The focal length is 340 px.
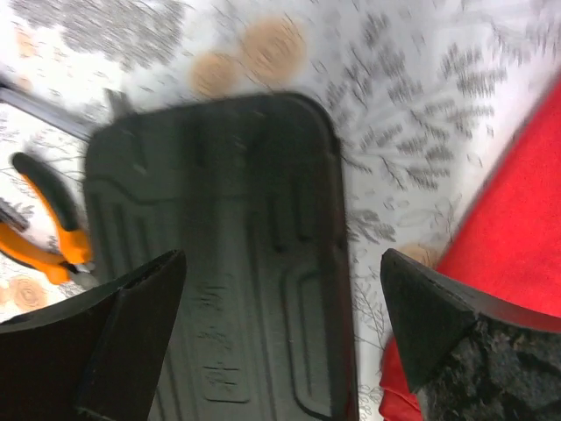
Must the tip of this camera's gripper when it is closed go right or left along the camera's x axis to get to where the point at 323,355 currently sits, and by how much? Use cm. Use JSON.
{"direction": "right", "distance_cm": 2.1}

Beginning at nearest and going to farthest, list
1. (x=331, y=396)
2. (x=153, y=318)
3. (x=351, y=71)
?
(x=153, y=318)
(x=331, y=396)
(x=351, y=71)

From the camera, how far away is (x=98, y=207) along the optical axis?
0.182 m

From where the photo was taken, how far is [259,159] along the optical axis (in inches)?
6.21

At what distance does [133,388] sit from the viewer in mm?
98

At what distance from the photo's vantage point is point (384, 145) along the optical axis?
20.7 cm

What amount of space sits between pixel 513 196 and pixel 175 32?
224mm

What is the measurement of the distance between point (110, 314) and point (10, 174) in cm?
25.9

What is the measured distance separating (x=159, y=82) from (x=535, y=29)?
8.63 inches

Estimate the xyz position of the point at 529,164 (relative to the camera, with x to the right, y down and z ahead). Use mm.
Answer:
(132, -27, 182)

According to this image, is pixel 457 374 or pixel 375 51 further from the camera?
pixel 375 51

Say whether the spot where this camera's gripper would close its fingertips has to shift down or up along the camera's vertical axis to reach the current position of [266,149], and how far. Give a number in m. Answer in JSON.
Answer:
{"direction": "up", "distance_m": 0.048}

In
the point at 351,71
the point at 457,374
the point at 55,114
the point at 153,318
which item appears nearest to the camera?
the point at 457,374

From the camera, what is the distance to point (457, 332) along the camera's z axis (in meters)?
0.083

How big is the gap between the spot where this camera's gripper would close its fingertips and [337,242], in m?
0.034

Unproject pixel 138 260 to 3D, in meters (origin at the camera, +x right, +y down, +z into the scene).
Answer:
(-0.079, 0.025, 0.185)

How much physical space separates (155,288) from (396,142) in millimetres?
159

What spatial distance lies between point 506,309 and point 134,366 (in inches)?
3.96

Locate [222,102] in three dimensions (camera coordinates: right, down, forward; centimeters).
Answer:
(-2.8, -5.1, 15.5)

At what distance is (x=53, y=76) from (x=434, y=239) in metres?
0.283

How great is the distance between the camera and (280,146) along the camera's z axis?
15.4 centimetres

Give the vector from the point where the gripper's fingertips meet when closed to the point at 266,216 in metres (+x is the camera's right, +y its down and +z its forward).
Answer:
(-0.007, -0.018, 0.014)

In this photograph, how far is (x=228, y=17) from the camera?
207 mm

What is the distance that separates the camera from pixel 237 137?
157 millimetres

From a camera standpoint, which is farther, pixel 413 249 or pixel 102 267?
pixel 413 249

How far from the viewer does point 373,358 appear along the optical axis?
24.4 centimetres
